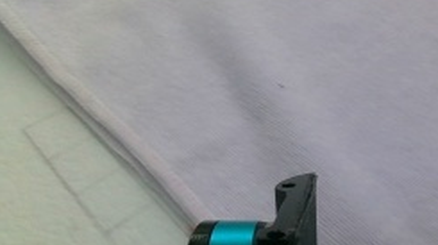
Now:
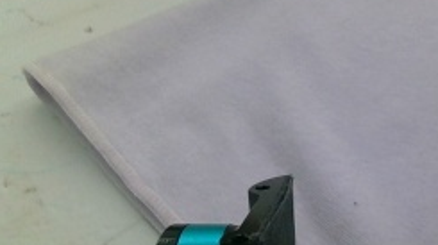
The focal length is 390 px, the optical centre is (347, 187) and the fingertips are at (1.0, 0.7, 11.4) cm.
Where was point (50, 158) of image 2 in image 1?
out of view
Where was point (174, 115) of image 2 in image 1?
[106, 14]
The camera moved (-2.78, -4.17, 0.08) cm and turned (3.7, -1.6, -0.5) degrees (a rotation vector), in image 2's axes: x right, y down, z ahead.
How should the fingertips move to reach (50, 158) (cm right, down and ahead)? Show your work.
Same point in image 1: out of view, so can't triangulate
Estimated depth ≈ 19.9 cm
Right of the camera = (x - centre x) · depth / focal length = (50 - 347) · 19.9 / 390 = -15.2 cm
Down from the camera = (y - centre y) · depth / focal length = (158 - 187) · 19.9 / 390 = -1.5 cm
From the fingertips = (right, down, depth) - fingertips = (-15.2, -1.5, 19.9) - (1.0, 0.7, 11.4) = (-16.2, -2.2, 8.5) cm
If I closed now, would that point be between the fingertips? no
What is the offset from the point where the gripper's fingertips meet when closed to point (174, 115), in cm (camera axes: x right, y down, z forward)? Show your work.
Same point in image 1: (106, 14)
Lens distortion: small
With the camera's turn undone = (106, 14) rotated by (-3.7, 1.6, 0.5) degrees = (128, 44)
Shift in y = 44 - 115 = -71 px
Pixels from centre = 44 - 187 = -143 px
Depth = (focal length · move down - pixels from centre · move ahead) / shift = (390 · (-4.17) - (-143) · 0.08) / (-71) = (-1626.3 - (-11.44)) / (-71) = -1614.86 / (-71) = 22.7 cm
Right of the camera = (x - centre x) · depth / focal length = (174 - 347) · 22.7 / 390 = -10.1 cm
Down from the camera = (y - centre y) · depth / focal length = (115 - 187) · 22.7 / 390 = -4.2 cm
From the fingertips = (right, down, depth) - fingertips = (-10.1, -4.2, 22.7) - (1.0, 0.7, 11.4) = (-11.1, -4.9, 11.3) cm
If I closed now, would that point be between the fingertips? no
